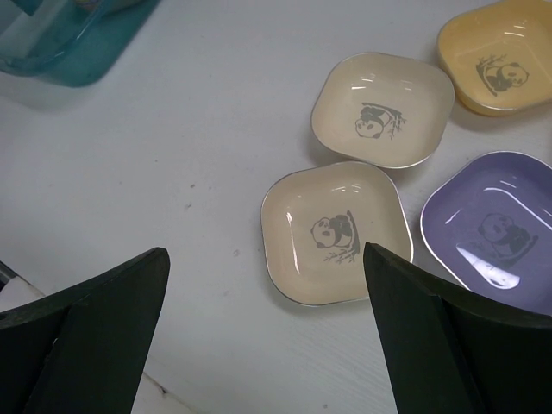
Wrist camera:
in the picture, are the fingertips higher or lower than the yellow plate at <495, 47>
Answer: The fingertips are lower in the picture.
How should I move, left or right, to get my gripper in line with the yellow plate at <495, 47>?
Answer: Going by the photo, right.
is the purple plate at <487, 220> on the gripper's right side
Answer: Yes.
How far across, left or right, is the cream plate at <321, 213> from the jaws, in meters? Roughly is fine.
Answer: It comes to 0.05 m right.
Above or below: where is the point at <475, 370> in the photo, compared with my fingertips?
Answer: The point at <475, 370> appears below the fingertips in the photo.
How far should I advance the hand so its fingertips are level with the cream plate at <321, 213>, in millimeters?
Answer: Roughly 162 mm ahead of the tips.
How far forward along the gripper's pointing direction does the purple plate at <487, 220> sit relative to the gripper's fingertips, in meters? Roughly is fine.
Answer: That'd be 0.13 m.
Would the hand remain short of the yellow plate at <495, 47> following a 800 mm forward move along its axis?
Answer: No.
